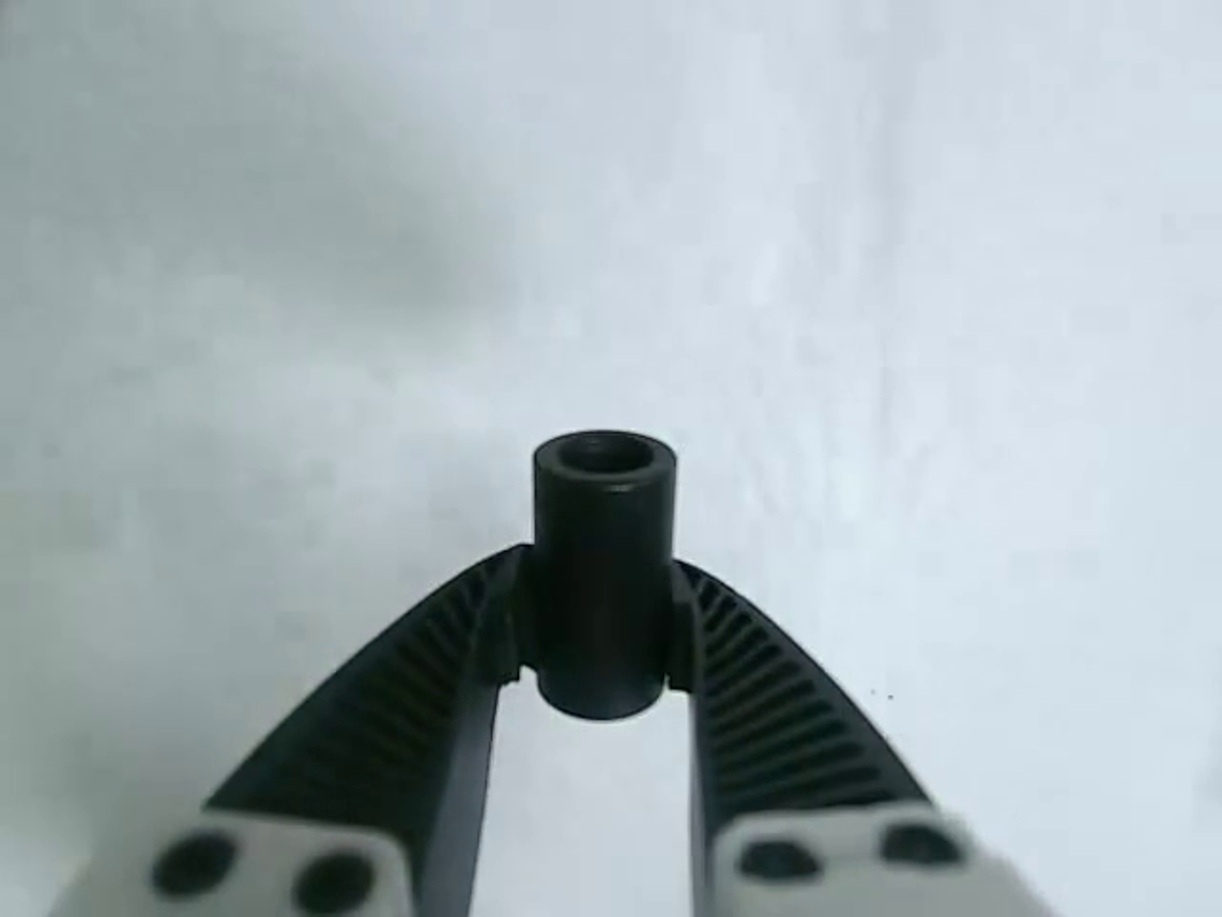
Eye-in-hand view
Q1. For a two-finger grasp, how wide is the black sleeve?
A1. The black sleeve: about 0.8 inches.

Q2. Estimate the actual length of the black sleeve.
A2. Somewhere around 1.7 inches.

